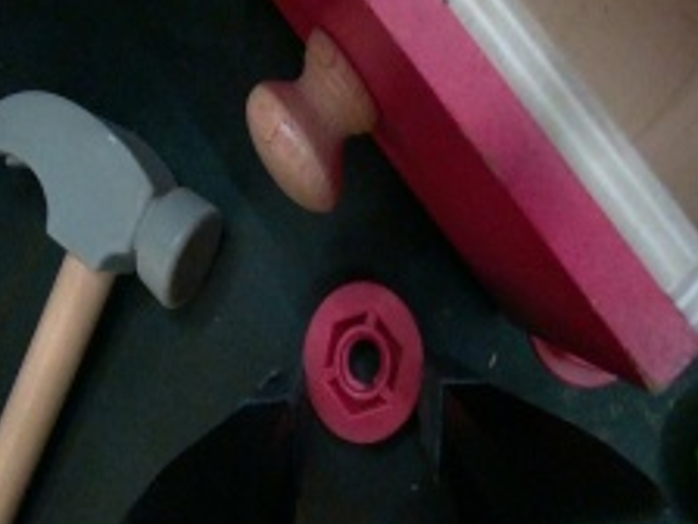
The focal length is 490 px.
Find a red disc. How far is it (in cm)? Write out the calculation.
Position in the image: (363, 350)
Opposite edges: (303, 361), (422, 361)
Size in the image = 422 − 303 = 119 px
Physical size ≈ 3.3 cm
Distance = focal length × physical size ÷ size in the image = 490 × 3.3 ÷ 119 = 13.6 cm
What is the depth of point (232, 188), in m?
0.157
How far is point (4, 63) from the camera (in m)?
0.169
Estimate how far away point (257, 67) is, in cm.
15.5
